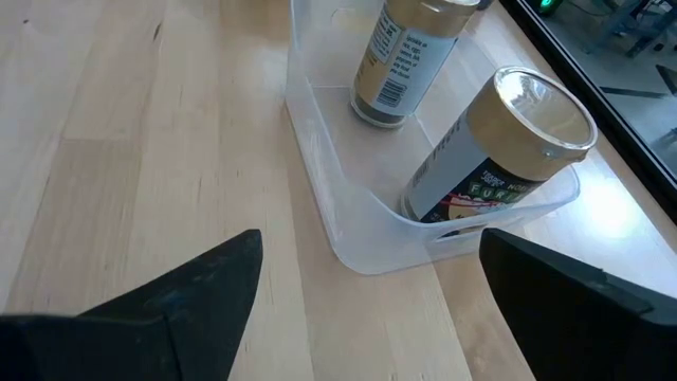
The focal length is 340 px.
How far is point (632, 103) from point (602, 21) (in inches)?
50.20

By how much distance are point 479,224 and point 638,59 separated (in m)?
4.17

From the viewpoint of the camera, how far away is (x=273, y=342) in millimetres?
184

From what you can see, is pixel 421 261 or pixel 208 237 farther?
pixel 421 261

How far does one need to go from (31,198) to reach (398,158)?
245mm

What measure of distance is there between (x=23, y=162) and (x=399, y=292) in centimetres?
24.0

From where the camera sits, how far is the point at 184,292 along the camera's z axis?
0.07 meters

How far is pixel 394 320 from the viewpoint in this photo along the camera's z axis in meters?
0.21

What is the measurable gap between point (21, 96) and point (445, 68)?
38.2 centimetres

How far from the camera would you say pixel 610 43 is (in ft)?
10.46

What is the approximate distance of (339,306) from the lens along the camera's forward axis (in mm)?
205

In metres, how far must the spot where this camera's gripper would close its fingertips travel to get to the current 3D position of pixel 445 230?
0.08

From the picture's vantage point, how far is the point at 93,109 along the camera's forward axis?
23.5 centimetres

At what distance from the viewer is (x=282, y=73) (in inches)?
12.28

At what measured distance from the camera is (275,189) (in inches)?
9.41

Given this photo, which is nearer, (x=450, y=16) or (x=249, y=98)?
(x=450, y=16)

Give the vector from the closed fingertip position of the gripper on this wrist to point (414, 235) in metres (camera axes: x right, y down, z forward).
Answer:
(0.026, 0.002, 0.059)

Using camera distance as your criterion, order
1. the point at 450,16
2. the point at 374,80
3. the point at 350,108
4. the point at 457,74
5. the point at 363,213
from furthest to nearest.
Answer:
the point at 457,74 > the point at 350,108 > the point at 374,80 > the point at 450,16 > the point at 363,213

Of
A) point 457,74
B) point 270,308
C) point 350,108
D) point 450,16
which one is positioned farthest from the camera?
point 457,74

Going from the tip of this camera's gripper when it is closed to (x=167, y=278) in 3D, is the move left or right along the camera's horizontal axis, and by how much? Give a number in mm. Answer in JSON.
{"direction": "left", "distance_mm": 46}

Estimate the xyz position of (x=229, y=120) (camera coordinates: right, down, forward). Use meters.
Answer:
(-0.084, -0.055, 0.263)

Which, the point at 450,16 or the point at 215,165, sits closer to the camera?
the point at 450,16

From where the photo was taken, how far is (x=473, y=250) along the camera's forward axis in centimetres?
25.4

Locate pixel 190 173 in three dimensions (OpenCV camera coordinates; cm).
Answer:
(-9.8, -1.3, 22.8)

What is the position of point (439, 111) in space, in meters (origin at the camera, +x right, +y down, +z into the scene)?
(0.101, -0.081, 0.344)

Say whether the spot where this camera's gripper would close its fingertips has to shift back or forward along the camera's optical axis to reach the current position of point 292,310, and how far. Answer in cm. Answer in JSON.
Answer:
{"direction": "forward", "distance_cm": 8.7}

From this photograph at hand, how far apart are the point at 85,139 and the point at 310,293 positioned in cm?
17.6
